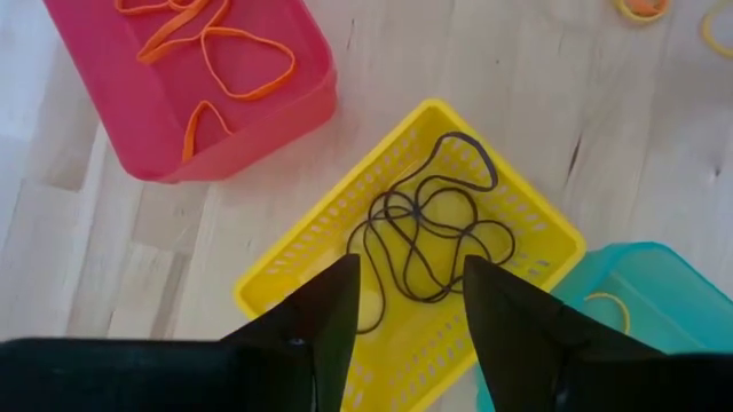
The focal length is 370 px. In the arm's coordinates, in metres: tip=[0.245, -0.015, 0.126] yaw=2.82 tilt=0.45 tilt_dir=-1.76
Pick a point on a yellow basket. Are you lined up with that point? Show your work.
Yellow basket: pixel (414, 355)
Where the gripper would land: (398, 258)
Offset right in the picture ≈ 0.009 m
Offset up in the picture ≈ -0.060 m
Picture right, in the arm's axes = (cos(yaw), sin(yaw)) = (cos(2.82), sin(2.82)) = (-0.949, 0.316)
Picture up, in the arm's axes = (-sin(yaw), cos(yaw)) = (-0.316, -0.949)
Move = offset right · picture right + offset up · picture up = 0.009 · (-0.949, 0.316) + (-0.060) · (-0.316, -0.949) = (0.010, 0.060) m
Target = tip + move = (0.245, -0.015) + (0.010, 0.060) = (0.255, 0.045) m
Distance to move = √(0.010² + 0.060²) = 0.061 m
Lined up (within 0.02 m)? 0.061 ≥ 0.02, so no
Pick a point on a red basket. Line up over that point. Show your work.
Red basket: pixel (146, 96)
Where the gripper would land: (398, 258)
Offset right in the picture ≈ -0.173 m
Offset up in the picture ≈ 0.111 m
Picture right, in the arm's axes = (cos(yaw), sin(yaw)) = (cos(2.82), sin(2.82)) = (-0.949, 0.316)
Picture up, in the arm's axes = (-sin(yaw), cos(yaw)) = (-0.316, -0.949)
Move = offset right · picture right + offset up · picture up = -0.173 · (-0.949, 0.316) + 0.111 · (-0.316, -0.949) = (0.129, -0.160) m
Target = tip + move = (0.245, -0.015) + (0.129, -0.160) = (0.374, -0.175) m
Distance to move = √(0.129² + (-0.160)²) = 0.206 m
Lined up before the move (within 0.02 m)? 0.206 ≥ 0.02, so no
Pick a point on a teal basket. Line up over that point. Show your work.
Teal basket: pixel (680, 309)
Where the gripper would land: (398, 258)
Offset right in the picture ≈ 0.173 m
Offset up in the picture ≈ -0.030 m
Picture right, in the arm's axes = (cos(yaw), sin(yaw)) = (cos(2.82), sin(2.82)) = (-0.949, 0.316)
Picture up, in the arm's axes = (-sin(yaw), cos(yaw)) = (-0.316, -0.949)
Move = offset right · picture right + offset up · picture up = 0.173 · (-0.949, 0.316) + (-0.030) · (-0.316, -0.949) = (-0.155, 0.083) m
Target = tip + move = (0.245, -0.015) + (-0.155, 0.083) = (0.090, 0.068) m
Distance to move = √((-0.155)² + 0.083²) = 0.176 m
Lined up before the move (within 0.02 m)? 0.176 ≥ 0.02, so no
